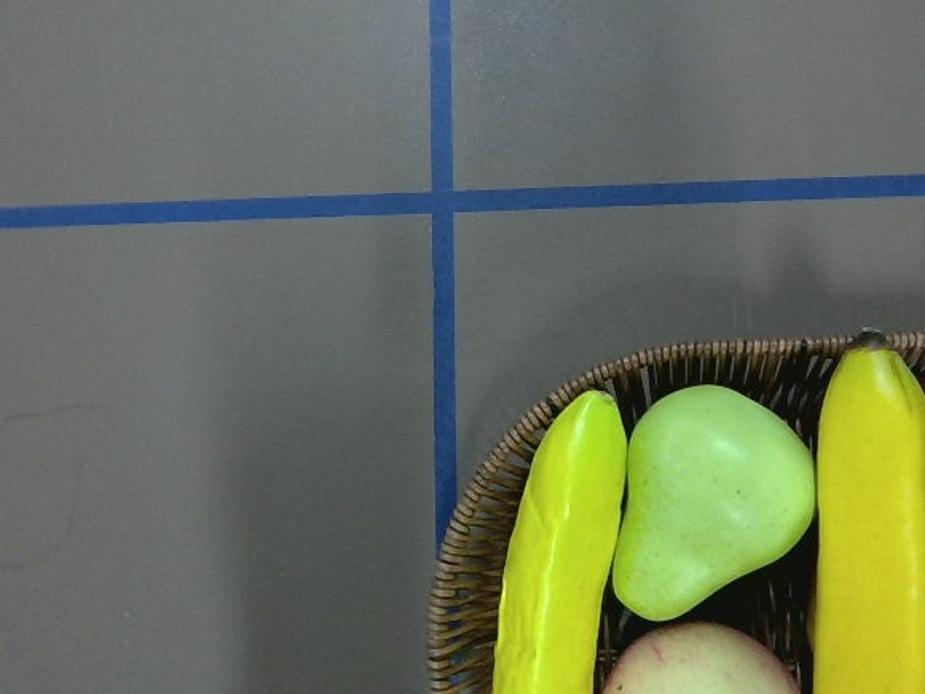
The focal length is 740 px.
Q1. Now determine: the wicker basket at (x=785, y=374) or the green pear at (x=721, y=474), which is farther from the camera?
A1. The wicker basket

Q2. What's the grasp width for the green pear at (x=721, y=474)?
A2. 6.3cm

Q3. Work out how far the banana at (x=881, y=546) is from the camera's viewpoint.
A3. 23.8cm

